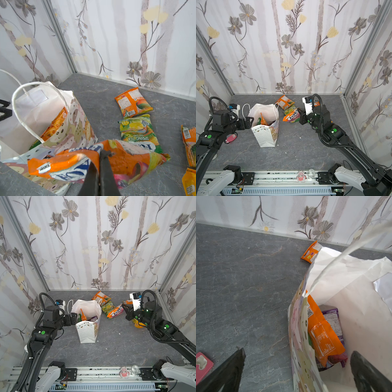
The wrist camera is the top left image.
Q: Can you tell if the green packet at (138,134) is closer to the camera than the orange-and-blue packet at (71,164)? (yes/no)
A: no
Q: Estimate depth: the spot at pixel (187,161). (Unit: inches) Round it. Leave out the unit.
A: 14
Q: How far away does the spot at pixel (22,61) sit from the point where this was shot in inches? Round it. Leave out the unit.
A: 25
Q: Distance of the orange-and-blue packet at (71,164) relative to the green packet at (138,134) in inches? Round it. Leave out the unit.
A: 14
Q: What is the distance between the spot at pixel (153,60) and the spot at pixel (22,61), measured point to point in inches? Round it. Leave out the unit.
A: 28
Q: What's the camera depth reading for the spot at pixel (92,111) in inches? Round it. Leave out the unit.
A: 23
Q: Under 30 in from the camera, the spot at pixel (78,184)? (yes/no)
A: yes
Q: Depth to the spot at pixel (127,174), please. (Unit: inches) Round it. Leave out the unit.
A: 4
